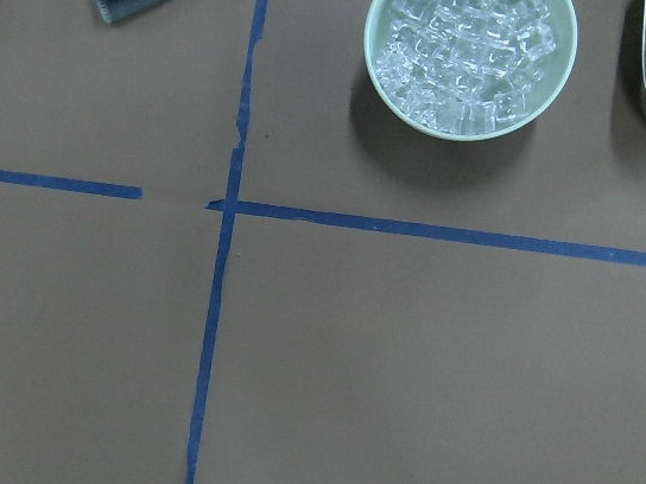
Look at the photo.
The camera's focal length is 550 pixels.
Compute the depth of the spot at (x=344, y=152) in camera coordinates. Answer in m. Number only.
0.42

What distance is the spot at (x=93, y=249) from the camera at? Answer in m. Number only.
0.43

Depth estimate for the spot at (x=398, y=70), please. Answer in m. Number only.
0.38

